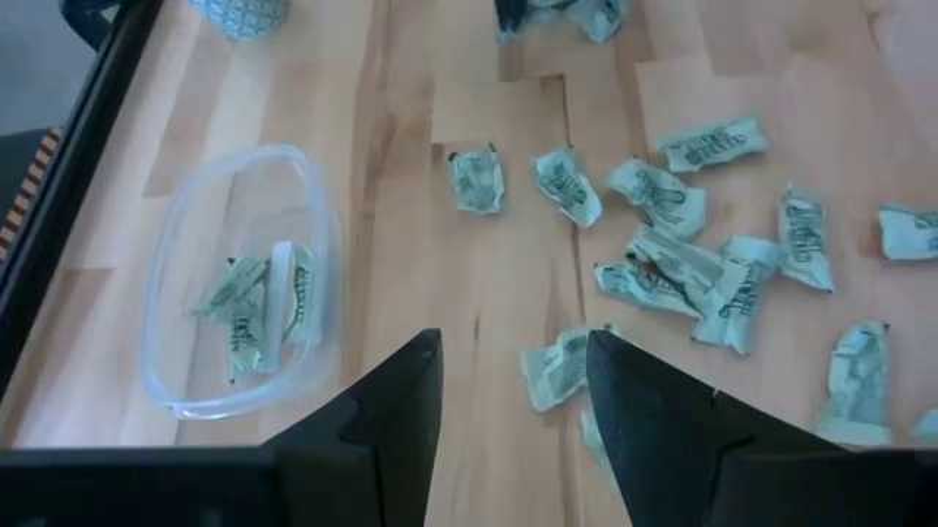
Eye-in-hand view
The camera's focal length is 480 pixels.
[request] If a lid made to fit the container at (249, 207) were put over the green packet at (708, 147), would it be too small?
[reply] no
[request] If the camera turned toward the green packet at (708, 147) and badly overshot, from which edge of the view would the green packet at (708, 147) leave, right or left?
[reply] left
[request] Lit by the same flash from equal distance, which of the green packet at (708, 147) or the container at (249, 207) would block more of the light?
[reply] the container
